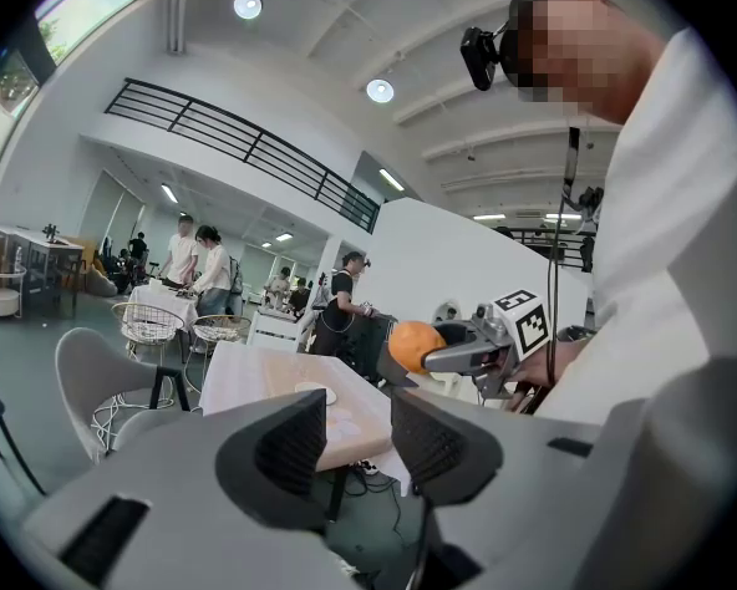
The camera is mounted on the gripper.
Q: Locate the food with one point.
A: (413, 346)
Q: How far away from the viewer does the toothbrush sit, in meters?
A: I can't tell, because I don't see any toothbrush.
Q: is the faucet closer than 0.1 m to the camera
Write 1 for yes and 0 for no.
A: There isn't a faucet in this view.
